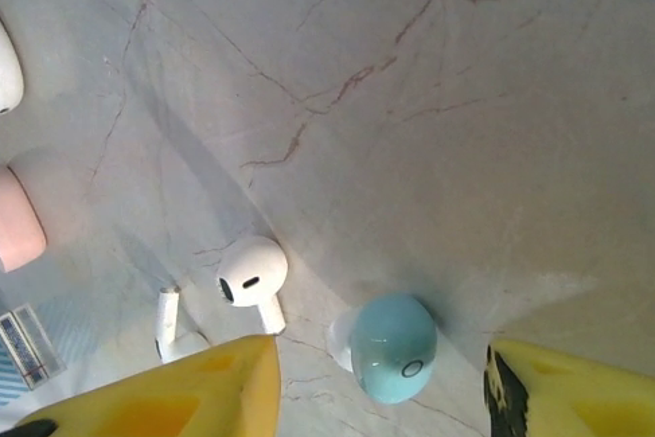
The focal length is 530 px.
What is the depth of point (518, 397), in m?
0.073
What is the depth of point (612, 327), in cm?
7.3
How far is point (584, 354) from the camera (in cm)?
7.8
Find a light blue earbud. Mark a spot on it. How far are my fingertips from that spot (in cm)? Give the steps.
Where the fingertips would meet: at (382, 362), depth ≈ 9.3 cm
Light blue earbud: at (394, 346), depth ≈ 8.7 cm
Ahead = object depth - fingertip depth = 8.7 - 9.3 = -0.6 cm
Right of the fingertips ≈ 0.2 cm
Down from the fingertips ≈ -0.5 cm
Distance = √(ahead² + right² + down²) = √((-0.6)² + 0.2² + (-0.5)²) = 0.8 cm
